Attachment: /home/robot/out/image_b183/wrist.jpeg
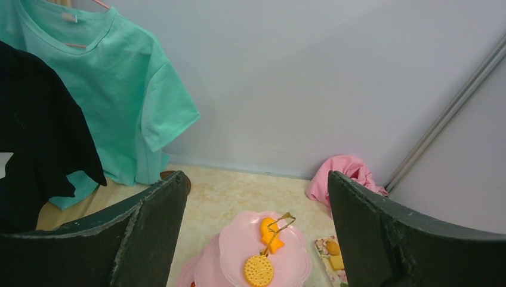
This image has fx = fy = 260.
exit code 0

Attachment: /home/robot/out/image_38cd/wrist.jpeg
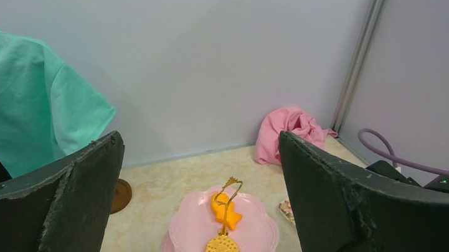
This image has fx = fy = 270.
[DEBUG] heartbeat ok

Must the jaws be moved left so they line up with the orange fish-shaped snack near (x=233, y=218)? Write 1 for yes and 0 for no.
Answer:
0
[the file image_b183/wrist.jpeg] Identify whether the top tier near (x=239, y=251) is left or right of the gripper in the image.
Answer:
Left
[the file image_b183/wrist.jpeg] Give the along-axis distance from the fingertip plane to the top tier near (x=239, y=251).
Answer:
About 5.2 cm
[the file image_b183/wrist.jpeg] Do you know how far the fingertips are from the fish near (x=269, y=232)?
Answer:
About 31.9 cm
